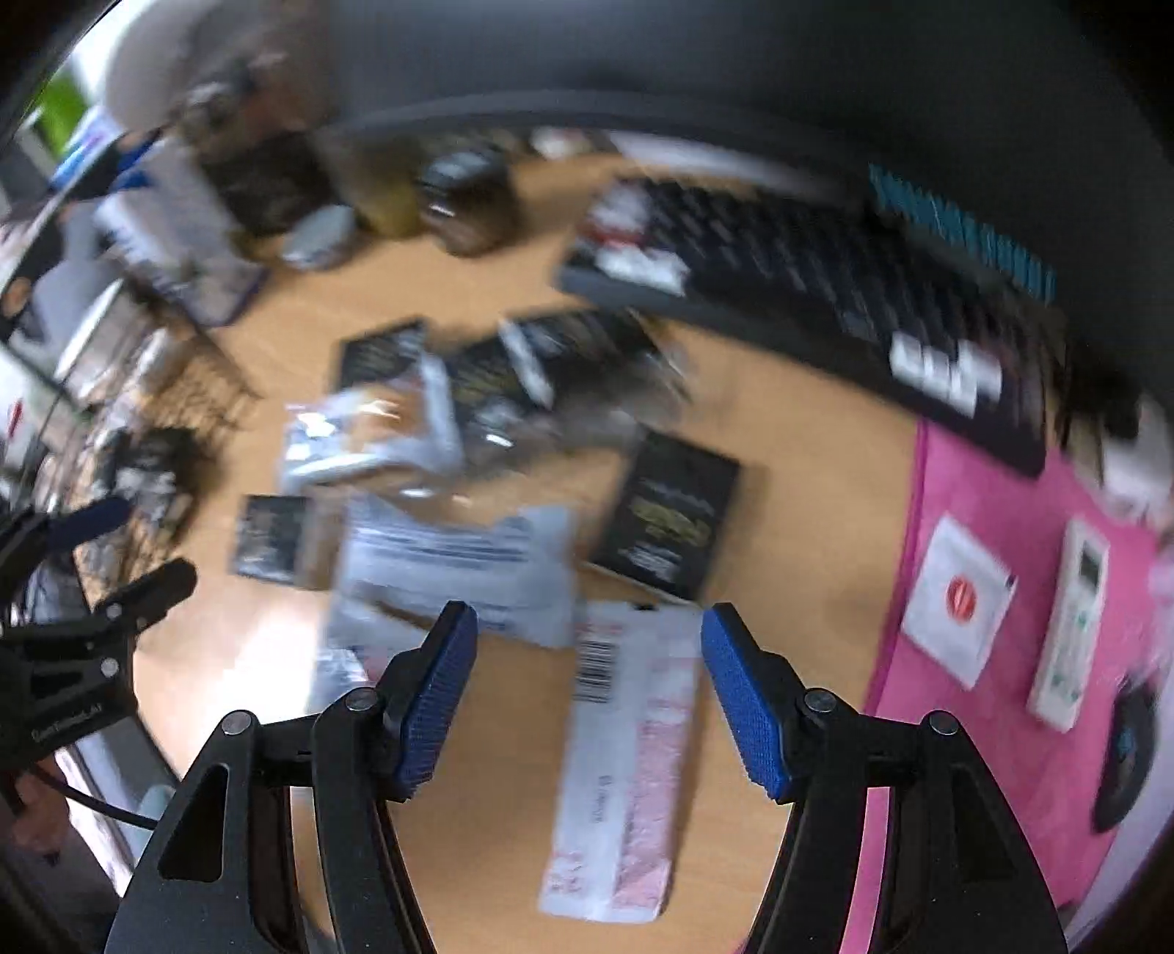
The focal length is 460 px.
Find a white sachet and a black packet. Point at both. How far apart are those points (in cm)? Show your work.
White sachet: at (958, 595), depth ≈ 15.3 cm
Black packet: at (672, 514), depth ≈ 17.3 cm
Gap across the image ≈ 14.4 cm
Depth gap = 17.3 - 15.3 = 2.0 cm
Total distance = √(gap across the image² + depth gap²) = √(14.4² + 2.0²) = 14.5 cm
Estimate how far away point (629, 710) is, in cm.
16.0
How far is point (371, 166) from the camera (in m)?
0.23
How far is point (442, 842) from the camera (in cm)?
15.3
